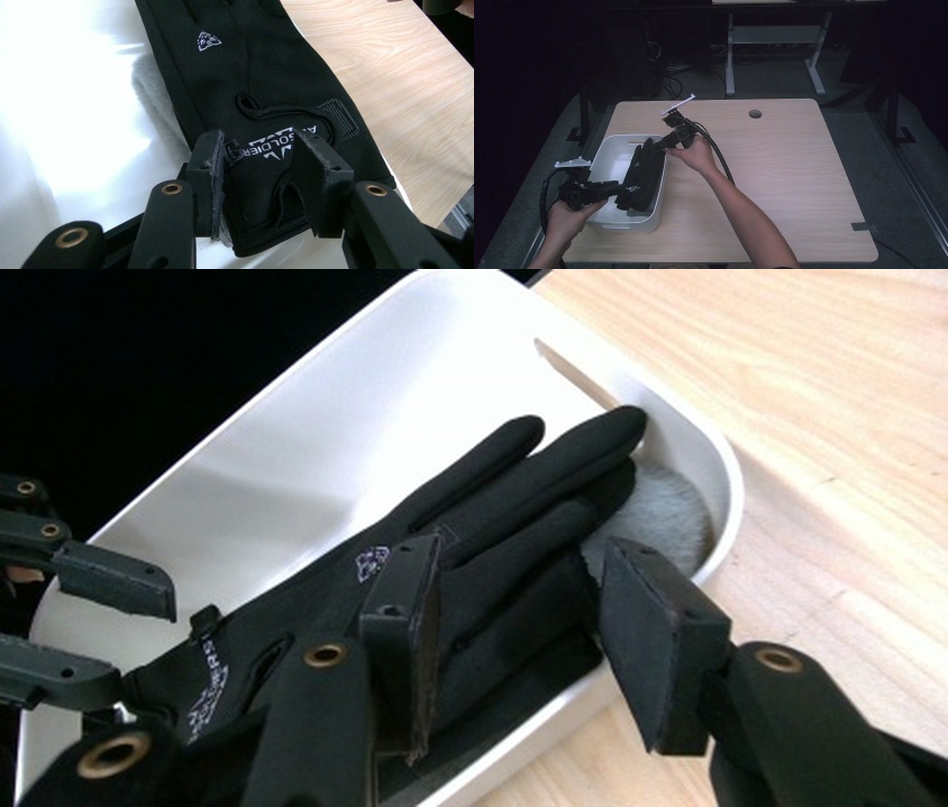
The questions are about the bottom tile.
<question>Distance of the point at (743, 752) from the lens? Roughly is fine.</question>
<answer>6 cm</answer>
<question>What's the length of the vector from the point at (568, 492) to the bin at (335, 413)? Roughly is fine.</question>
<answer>16 cm</answer>
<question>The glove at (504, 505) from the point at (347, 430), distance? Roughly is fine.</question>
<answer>15 cm</answer>
